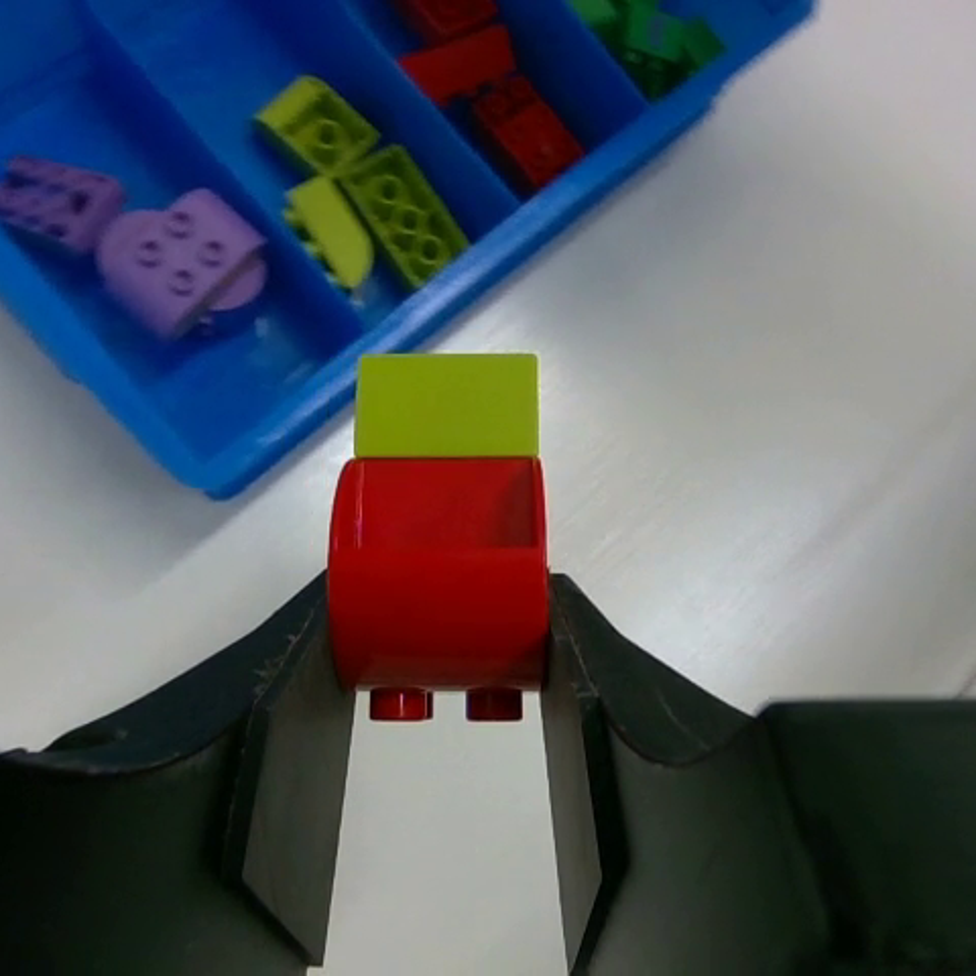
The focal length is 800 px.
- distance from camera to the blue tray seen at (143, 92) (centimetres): 31.7
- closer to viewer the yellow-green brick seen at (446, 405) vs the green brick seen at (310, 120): yellow-green brick
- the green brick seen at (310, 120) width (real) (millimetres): 43
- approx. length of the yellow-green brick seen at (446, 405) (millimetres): 31
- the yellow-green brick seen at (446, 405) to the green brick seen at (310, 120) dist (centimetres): 27.3
